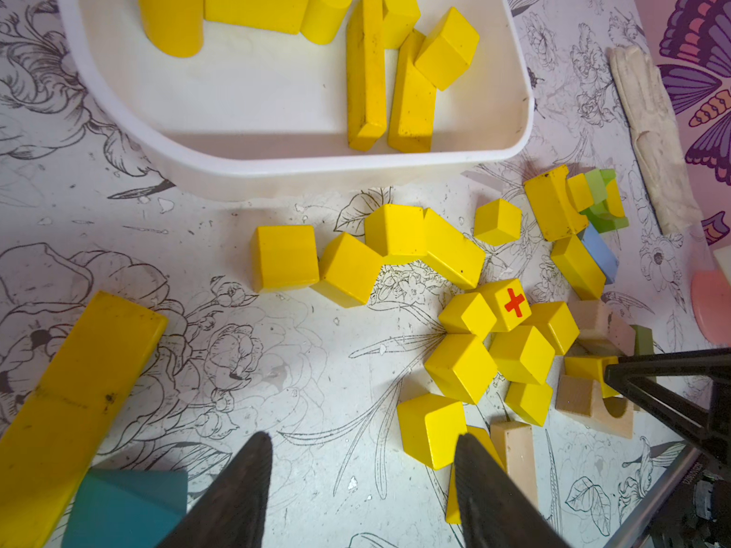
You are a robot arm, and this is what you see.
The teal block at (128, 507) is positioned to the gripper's left.
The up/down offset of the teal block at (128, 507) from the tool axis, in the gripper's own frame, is 5 cm down.
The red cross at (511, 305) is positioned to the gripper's right.
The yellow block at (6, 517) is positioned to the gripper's left.
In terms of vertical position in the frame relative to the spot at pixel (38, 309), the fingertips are further down.
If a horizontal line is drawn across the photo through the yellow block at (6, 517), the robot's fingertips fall above it.
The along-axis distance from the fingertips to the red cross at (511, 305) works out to 13 cm.
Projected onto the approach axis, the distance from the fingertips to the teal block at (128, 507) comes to 1 cm.
